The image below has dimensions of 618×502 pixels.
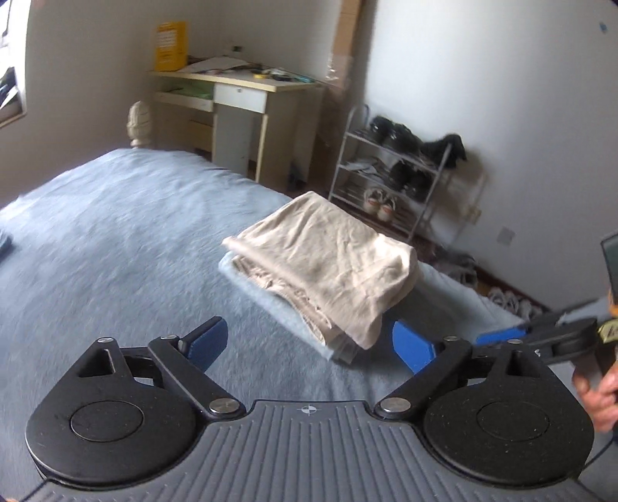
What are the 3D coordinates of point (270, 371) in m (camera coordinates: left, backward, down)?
(0.048, -0.333, 0.143)

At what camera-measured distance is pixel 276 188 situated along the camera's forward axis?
58.23 inches

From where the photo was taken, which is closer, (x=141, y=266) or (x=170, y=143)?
(x=141, y=266)

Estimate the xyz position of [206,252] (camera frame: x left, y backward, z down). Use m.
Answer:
(0.170, -0.459, -0.005)

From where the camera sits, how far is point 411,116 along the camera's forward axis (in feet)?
3.953

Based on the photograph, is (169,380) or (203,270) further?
(203,270)

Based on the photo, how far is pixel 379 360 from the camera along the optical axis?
377 millimetres

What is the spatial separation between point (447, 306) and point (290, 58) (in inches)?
55.38

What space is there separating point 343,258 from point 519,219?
1.282 metres

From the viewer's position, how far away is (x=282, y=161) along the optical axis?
1.400 meters

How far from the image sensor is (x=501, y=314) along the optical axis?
1.714 feet

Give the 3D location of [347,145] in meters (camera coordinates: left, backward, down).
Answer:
(-0.185, -1.353, -0.540)

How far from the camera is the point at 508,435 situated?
42 millimetres

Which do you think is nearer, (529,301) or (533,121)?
(533,121)

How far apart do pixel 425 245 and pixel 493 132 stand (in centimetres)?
68.3

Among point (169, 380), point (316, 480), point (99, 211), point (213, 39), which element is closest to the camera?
point (316, 480)

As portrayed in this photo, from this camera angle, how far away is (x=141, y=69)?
43.44 inches

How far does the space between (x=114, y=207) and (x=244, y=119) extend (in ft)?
2.850

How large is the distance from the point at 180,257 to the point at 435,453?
1.502 ft

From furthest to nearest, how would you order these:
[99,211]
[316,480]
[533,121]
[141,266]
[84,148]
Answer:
[84,148]
[533,121]
[99,211]
[141,266]
[316,480]

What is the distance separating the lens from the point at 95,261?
0.383 m

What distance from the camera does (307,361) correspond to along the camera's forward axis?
35.6cm

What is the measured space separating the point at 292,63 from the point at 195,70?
50.2 centimetres
